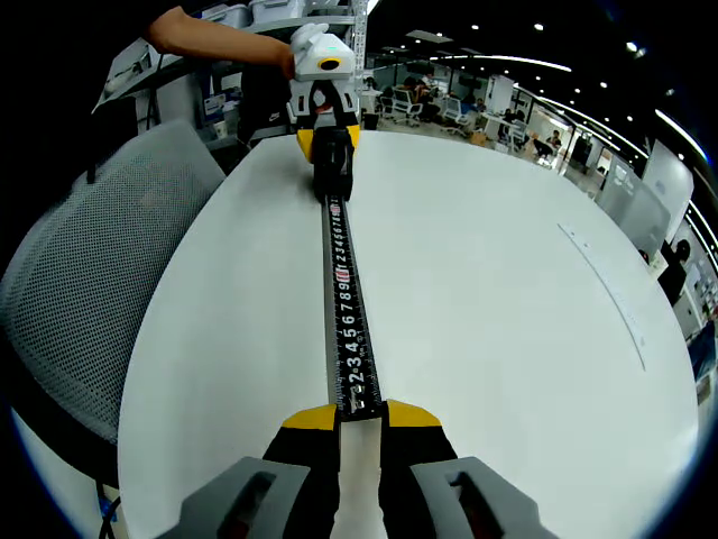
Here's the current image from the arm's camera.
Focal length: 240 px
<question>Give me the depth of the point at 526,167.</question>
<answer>21.7 in</answer>
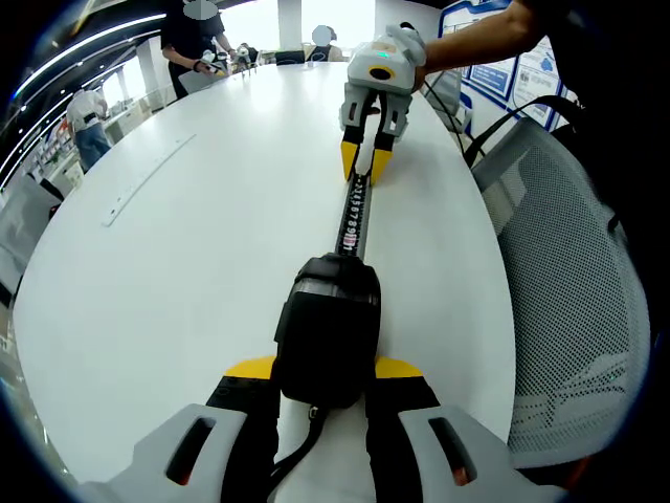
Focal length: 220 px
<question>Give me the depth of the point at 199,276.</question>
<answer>7.6 in</answer>
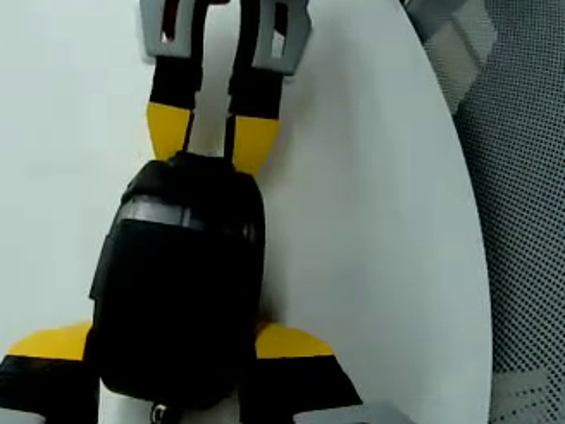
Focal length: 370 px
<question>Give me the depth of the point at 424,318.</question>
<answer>7.7 in</answer>
